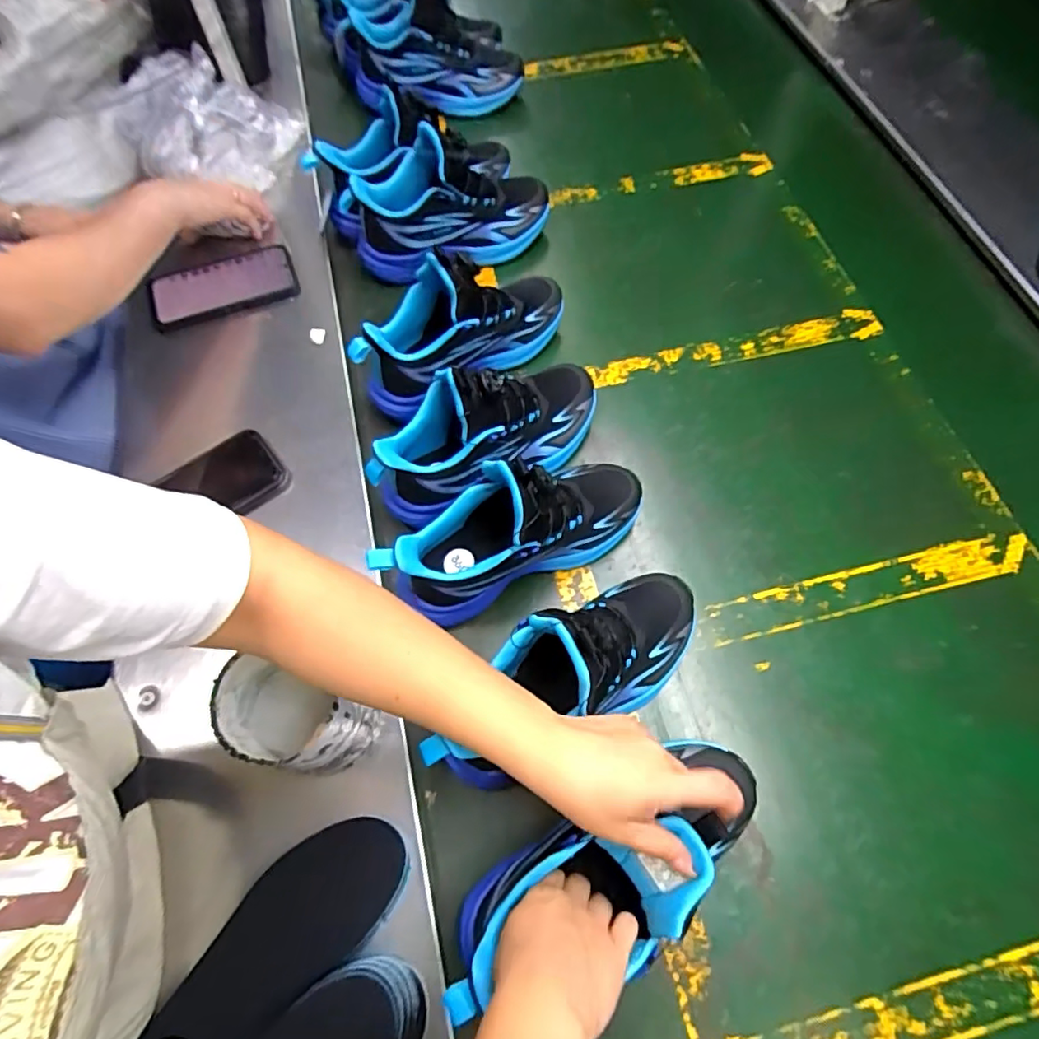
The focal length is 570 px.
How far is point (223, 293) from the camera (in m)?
0.67
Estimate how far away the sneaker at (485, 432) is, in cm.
53.8
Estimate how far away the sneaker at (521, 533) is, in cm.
49.4
